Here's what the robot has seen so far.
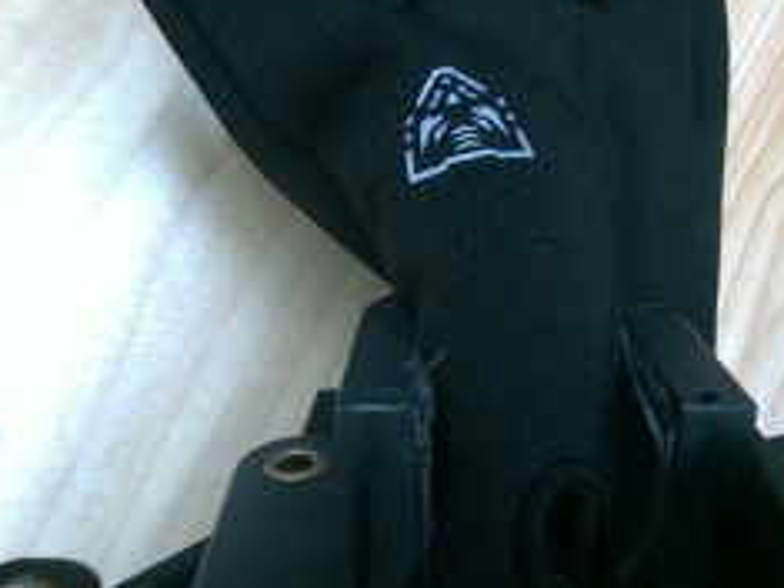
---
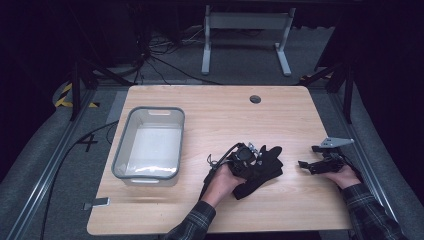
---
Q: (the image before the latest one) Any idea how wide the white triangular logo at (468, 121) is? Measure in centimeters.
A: 1.4 centimeters
